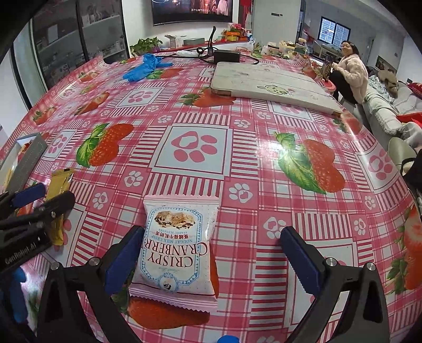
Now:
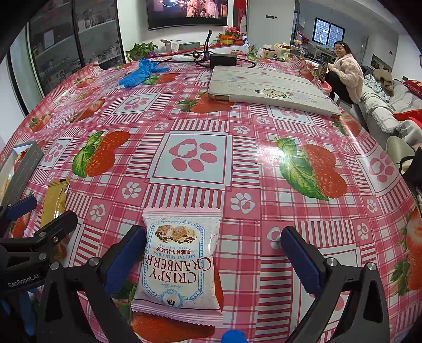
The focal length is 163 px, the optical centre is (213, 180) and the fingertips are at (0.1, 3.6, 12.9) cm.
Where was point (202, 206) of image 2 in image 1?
[202, 194]
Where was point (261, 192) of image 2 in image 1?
[259, 183]
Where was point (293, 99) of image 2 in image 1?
[295, 96]
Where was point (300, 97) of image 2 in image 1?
[301, 94]
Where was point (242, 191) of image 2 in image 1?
[241, 181]
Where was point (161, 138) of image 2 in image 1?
[164, 130]
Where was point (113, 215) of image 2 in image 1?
[115, 202]
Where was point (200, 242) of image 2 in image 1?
[198, 228]
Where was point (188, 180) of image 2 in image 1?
[188, 169]
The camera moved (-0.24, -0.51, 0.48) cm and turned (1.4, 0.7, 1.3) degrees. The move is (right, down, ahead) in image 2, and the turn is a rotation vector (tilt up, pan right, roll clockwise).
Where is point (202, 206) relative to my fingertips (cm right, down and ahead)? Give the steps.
In image 1: (202, 194)
Lens distortion: small
Corrected for the turn = (202, 194) rotated by (-1.4, -0.7, -1.3) degrees = (200, 198)
Parallax in y = 198 - 206 = -8 px, too small to triangulate
Depth by eye ~ 12.6 cm
Right of the camera = (x - centre x) * depth / focal length = (202 - 213) * 12.6 / 163 = -0.9 cm
Down from the camera = (y - centre y) * depth / focal length = (206 - 180) * 12.6 / 163 = 2.0 cm
From the fingertips = (right, down, depth) - fingertips = (-0.9, 2.0, 12.6) - (0.1, 3.6, 12.9) = (-1.0, -1.6, -0.3) cm
If I closed now, would that point be between the fingertips? maybe
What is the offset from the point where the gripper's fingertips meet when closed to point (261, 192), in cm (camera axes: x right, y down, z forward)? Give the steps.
In image 1: (259, 183)
Lens distortion: small
Corrected for the turn = (259, 183) rotated by (-1.4, -0.7, -1.3) degrees = (257, 186)
Parallax in y = 186 - 192 = -6 px, too small to triangulate
Depth by eye ~ 13.3 cm
Right of the camera ~ 4.1 cm
Down from the camera ~ 1.0 cm
From the fingertips = (right, down, depth) - fingertips = (4.1, 1.0, 13.3) - (0.1, 3.6, 12.9) = (4.0, -2.6, 0.4) cm
If I closed now, would that point be between the fingertips? no
